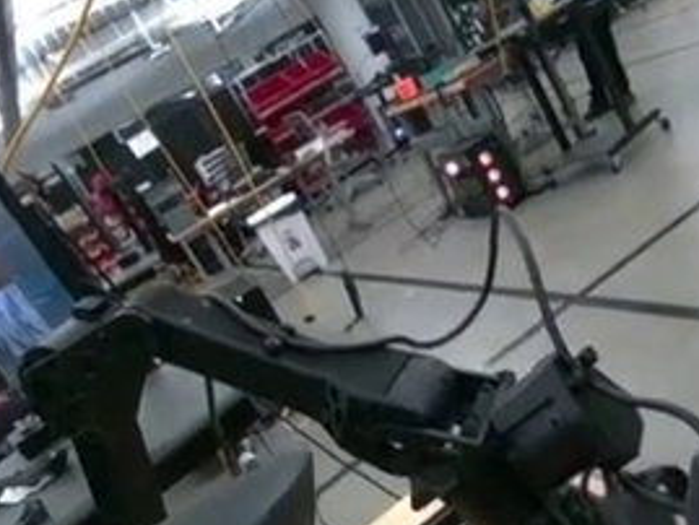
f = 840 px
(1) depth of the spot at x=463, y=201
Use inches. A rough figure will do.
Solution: 210 inches
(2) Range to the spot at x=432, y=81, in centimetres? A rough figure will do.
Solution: 524 centimetres
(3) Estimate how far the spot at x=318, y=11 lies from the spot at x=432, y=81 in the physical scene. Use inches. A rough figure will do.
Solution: 40 inches
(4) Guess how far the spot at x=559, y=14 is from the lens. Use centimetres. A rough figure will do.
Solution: 447 centimetres
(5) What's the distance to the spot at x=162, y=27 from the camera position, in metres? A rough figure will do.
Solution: 5.60 metres
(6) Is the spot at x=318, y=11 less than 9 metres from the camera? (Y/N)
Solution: Y
